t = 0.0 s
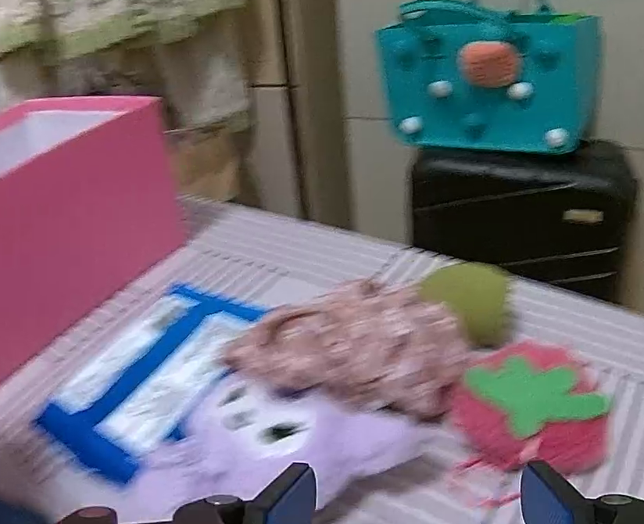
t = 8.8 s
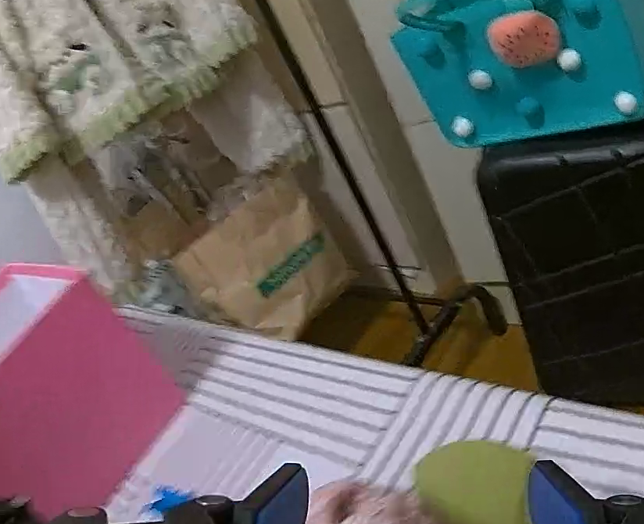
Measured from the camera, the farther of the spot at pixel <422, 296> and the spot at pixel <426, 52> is the spot at pixel <422, 296>.
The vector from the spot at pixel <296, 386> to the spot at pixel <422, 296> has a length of 1162 mm.
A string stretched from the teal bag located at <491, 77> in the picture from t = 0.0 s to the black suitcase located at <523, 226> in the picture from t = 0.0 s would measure 230 mm.
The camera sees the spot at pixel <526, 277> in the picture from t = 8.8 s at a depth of 813 mm.
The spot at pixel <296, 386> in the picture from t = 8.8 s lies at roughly 323 mm from the camera.
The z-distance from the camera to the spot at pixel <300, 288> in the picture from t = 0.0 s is 353 mm.
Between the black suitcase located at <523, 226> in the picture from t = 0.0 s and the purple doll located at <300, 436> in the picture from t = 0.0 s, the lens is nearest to the purple doll.
